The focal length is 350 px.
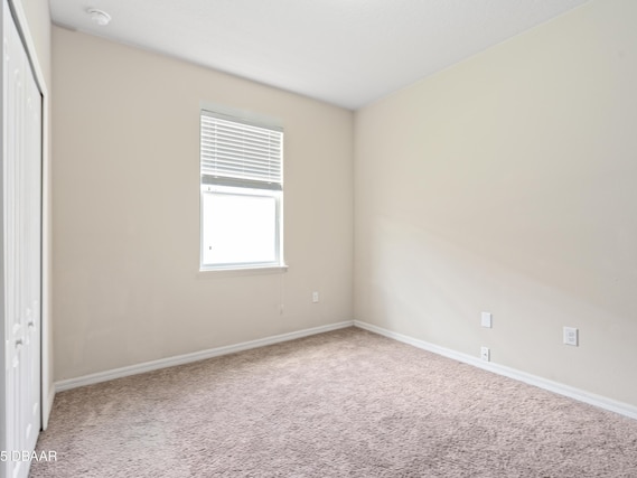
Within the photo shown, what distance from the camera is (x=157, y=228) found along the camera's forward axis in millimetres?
3095

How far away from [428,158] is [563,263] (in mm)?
1566

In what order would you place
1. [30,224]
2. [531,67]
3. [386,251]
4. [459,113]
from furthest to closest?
1. [386,251]
2. [459,113]
3. [531,67]
4. [30,224]

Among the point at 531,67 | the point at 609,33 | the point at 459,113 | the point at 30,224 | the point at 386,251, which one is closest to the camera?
the point at 30,224

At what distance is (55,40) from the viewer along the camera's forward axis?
8.77ft

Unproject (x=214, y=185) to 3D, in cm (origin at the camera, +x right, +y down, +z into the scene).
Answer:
(-100, -52, 343)

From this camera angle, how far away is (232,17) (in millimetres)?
2565

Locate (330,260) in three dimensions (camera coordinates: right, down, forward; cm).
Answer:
(15, 26, 426)

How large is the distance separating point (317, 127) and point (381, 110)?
763mm

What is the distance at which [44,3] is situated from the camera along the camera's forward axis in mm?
2227

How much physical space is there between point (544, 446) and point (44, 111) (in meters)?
3.57

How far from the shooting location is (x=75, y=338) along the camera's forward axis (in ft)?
8.97

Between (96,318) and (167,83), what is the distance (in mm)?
2069

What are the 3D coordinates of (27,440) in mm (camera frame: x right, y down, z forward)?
(-1416, 982, 1744)

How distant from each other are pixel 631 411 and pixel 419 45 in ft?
10.0

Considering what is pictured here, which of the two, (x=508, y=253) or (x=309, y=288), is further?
(x=309, y=288)

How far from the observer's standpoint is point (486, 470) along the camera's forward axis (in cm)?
174

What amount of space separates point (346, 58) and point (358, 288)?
101 inches

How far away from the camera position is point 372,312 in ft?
13.9

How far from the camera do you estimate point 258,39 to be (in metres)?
2.85

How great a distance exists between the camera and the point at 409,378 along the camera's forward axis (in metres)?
2.86

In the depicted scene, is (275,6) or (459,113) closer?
(275,6)
